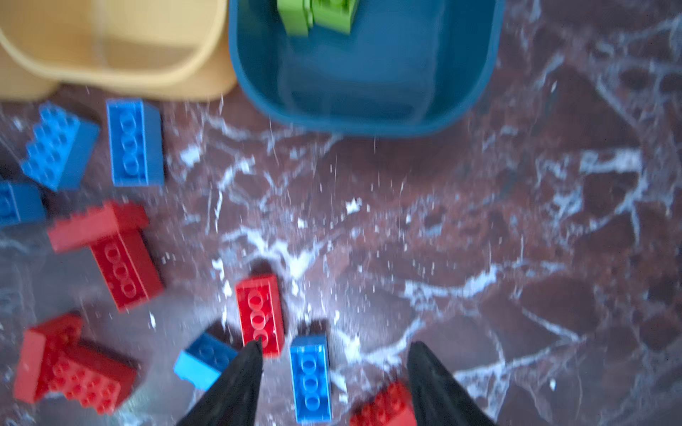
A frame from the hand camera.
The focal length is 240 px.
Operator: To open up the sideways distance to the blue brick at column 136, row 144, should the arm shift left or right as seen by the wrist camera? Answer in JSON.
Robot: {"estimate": "right"}
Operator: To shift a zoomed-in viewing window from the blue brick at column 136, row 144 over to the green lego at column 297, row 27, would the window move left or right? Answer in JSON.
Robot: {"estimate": "right"}
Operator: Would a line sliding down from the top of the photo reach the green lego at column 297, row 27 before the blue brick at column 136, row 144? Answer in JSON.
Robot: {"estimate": "yes"}
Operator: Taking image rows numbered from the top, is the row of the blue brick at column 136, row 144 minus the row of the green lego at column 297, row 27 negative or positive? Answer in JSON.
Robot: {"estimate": "positive"}
